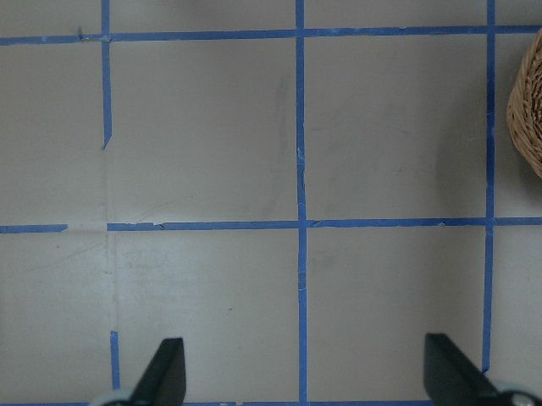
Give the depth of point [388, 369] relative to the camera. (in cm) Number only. 50.5
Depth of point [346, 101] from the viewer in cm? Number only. 48.7
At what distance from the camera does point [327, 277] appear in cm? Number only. 50.0
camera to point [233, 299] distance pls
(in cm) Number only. 50.3
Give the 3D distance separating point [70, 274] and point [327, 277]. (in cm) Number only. 32.9
